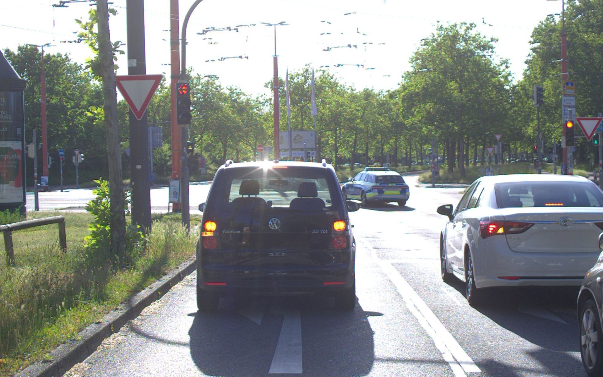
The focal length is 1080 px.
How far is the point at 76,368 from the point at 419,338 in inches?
128

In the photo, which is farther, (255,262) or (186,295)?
(186,295)

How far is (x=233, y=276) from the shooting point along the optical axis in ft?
36.4

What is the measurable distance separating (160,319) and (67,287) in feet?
3.40

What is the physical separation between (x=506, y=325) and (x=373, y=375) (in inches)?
120

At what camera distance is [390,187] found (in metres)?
44.1

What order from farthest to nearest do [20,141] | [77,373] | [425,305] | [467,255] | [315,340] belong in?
[20,141] → [467,255] → [425,305] → [315,340] → [77,373]

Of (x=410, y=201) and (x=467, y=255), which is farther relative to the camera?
(x=410, y=201)

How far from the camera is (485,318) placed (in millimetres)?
11126

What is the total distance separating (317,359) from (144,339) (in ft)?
5.93

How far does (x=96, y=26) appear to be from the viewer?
15.2 m

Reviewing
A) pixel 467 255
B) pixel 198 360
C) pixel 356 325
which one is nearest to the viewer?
pixel 198 360

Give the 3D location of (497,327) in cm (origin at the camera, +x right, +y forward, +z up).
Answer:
(195, 1059, -140)

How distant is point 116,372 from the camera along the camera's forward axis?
8.15 meters

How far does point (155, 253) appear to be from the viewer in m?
16.6

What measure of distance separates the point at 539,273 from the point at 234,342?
3.42 meters

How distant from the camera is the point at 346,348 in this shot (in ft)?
30.6

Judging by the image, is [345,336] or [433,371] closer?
[433,371]

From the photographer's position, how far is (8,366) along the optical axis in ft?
24.7

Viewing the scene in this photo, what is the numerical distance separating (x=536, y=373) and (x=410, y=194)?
3597 cm

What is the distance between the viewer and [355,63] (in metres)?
39.6

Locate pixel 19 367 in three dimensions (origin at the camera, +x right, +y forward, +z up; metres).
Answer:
(-1.94, 7.49, -1.26)

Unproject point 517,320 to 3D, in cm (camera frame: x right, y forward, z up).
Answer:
(224, 1107, -139)
